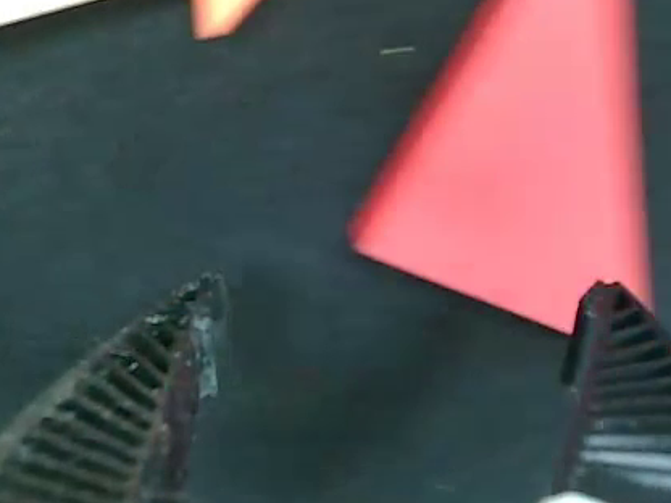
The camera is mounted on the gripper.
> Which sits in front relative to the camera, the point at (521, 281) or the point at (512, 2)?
The point at (512, 2), by the look of it.
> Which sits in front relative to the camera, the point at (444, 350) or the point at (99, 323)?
The point at (99, 323), by the look of it.
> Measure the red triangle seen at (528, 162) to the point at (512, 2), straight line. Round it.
Somewhere around 3 cm.
